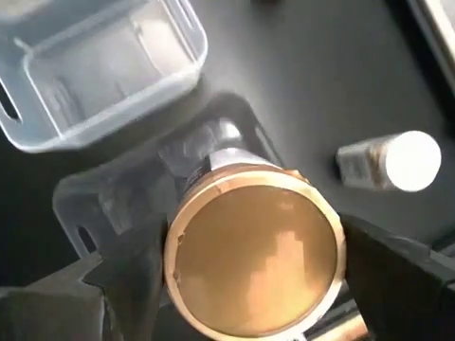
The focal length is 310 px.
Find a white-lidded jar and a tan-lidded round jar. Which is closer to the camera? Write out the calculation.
White-lidded jar: at (391, 161), depth ≈ 24.6 cm
Tan-lidded round jar: at (253, 251), depth ≈ 9.3 cm
Compare the depths: 9.3 < 24.6
Closer: tan-lidded round jar
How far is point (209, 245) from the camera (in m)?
0.092
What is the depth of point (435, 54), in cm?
34.3
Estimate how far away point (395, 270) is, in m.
0.074
